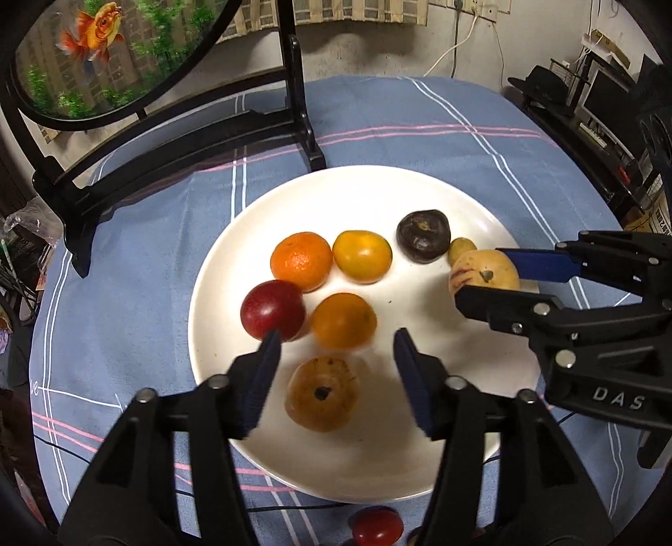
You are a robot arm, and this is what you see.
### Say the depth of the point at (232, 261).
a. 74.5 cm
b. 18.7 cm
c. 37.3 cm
b

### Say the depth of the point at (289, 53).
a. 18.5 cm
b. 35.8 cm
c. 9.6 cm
a

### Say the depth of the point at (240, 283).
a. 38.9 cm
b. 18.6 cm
b

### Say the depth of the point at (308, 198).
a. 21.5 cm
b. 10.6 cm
a

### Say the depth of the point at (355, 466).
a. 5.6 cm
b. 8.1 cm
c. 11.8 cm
c

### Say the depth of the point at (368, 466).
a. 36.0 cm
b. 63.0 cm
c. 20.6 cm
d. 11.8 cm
d

